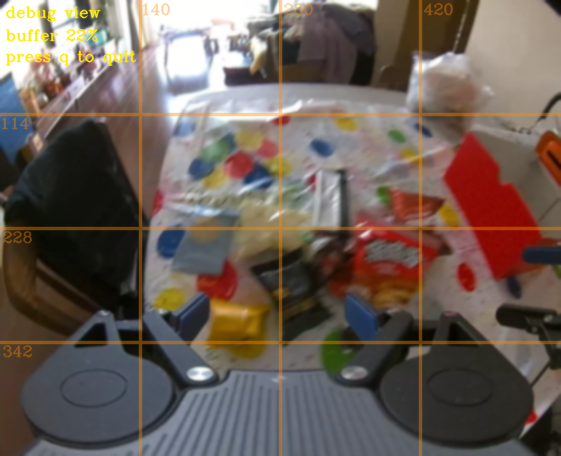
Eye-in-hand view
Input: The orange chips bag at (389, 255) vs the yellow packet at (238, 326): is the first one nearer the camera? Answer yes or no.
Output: no
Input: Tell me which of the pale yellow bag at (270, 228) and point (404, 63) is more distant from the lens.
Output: point (404, 63)
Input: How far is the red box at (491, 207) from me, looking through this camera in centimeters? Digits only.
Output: 28
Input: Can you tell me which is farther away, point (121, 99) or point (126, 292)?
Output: point (121, 99)
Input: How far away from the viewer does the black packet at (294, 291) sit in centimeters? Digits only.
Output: 23
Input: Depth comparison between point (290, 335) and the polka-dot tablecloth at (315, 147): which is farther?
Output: polka-dot tablecloth at (315, 147)
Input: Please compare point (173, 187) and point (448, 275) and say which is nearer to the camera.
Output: point (448, 275)
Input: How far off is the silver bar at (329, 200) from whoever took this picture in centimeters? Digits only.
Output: 31
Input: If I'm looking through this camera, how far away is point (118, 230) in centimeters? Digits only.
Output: 51
